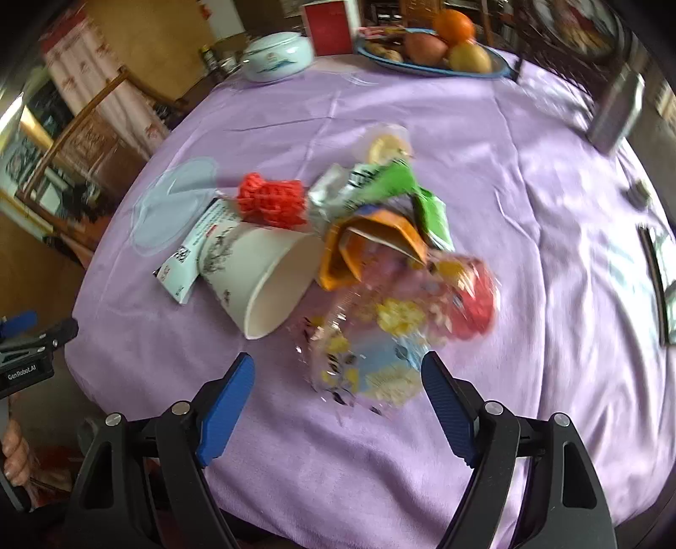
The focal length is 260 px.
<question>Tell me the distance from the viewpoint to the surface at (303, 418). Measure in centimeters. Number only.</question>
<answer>16.3</answer>
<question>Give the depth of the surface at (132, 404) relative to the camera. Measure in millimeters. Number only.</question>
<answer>177</answer>
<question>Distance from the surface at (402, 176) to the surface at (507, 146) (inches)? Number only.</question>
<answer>8.5</answer>
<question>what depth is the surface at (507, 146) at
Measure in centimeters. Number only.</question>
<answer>22.7</answer>
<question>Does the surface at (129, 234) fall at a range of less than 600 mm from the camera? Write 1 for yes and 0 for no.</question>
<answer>1</answer>
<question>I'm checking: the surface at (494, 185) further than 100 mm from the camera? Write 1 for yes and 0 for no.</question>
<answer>1</answer>
